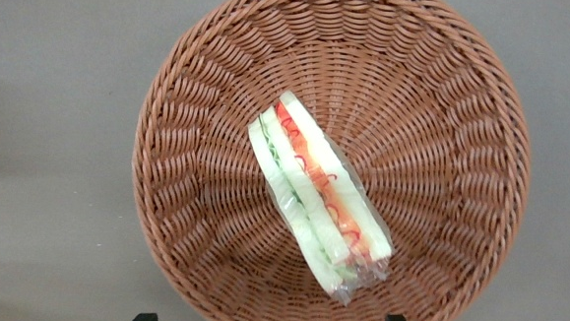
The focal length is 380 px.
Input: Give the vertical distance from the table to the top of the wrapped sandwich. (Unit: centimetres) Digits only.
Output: 13.0
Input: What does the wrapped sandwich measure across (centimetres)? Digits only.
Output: 5.3
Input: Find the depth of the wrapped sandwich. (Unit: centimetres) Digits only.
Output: 22.3
